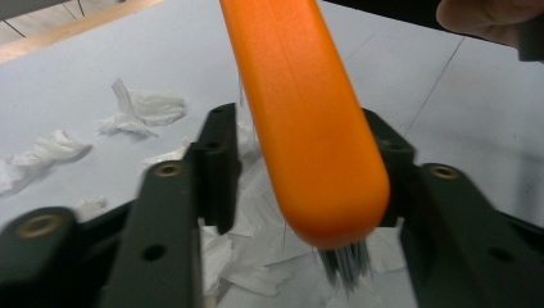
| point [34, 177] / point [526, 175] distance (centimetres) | 36.0 |
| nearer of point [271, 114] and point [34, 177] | point [271, 114] |
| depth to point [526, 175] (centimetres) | 20.3 |
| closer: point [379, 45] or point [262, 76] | point [262, 76] |
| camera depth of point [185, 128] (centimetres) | 23.4 |
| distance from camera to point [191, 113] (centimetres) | 24.6 |
